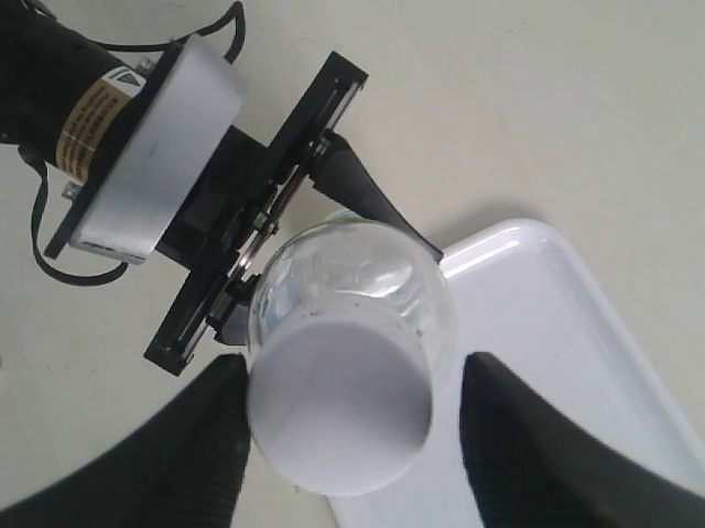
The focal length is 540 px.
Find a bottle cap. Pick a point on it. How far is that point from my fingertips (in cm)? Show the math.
Where the fingertips would meet: at (358, 396), depth ~ 12.0 cm
Bottle cap: at (339, 408), depth ~ 10.2 cm
Forward = object depth - fingertip depth = 10.2 - 12.0 = -1.8 cm
Right of the fingertips ~ -0.4 cm
Down from the fingertips ~ -0.3 cm
Distance = sqrt(forward**2 + right**2 + down**2) = sqrt((-1.8)**2 + (-0.4)**2 + (-0.3)**2) = 1.9 cm
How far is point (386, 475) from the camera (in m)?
0.103
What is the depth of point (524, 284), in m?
0.336
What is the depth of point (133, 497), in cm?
6.7
